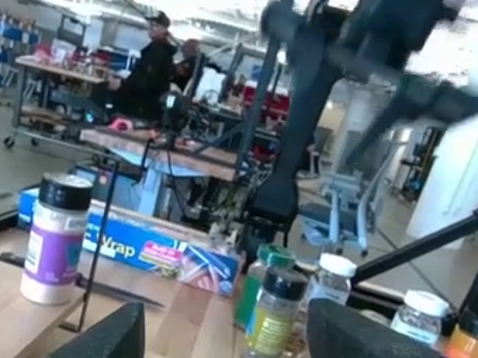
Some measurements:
- In image pixel coordinates, with x growing rightward, does the purple label located at (54, 249) have a larger x value than the spice jar located at (281, 292)?
- No.
- Suppose the purple label located at (54, 249) leans over sideways onto the spice jar located at (281, 292). Which side of the purple label located at (54, 249) should be propped, right or left, camera's view?
- Right.
